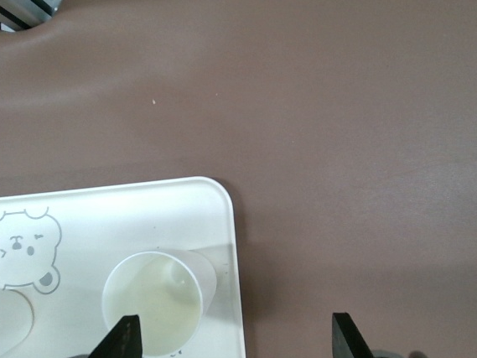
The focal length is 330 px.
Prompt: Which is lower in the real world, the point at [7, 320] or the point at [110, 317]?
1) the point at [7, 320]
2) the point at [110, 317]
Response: 1

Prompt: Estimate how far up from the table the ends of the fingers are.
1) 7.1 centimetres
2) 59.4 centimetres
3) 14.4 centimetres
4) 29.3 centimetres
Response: 3

